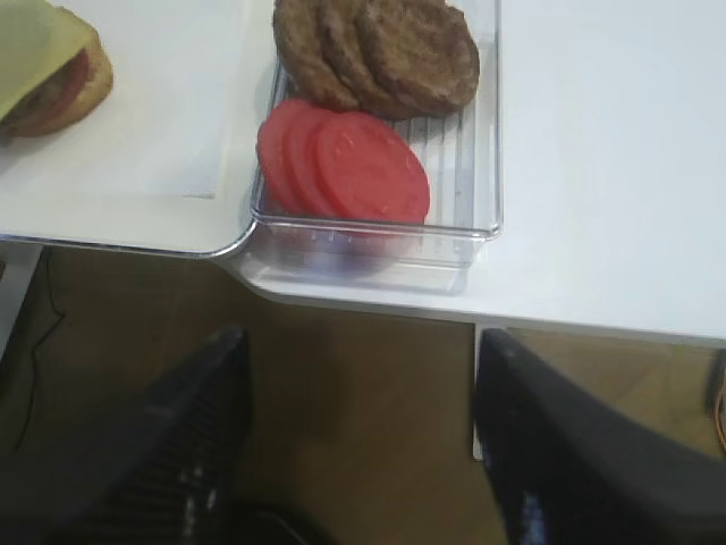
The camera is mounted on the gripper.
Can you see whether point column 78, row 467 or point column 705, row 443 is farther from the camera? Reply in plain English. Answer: That would be point column 705, row 443.
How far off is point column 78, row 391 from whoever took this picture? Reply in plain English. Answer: Looks like 1086 millimetres.
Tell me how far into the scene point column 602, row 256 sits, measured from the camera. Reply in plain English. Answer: It's roughly 334 millimetres from the lens.
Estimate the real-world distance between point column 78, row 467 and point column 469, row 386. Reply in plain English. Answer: Roughly 1086 millimetres in a straight line.
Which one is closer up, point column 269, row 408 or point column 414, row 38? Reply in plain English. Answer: Point column 414, row 38 is nearer the lens.
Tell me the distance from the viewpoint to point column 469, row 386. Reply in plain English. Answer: Looks like 1097 millimetres.
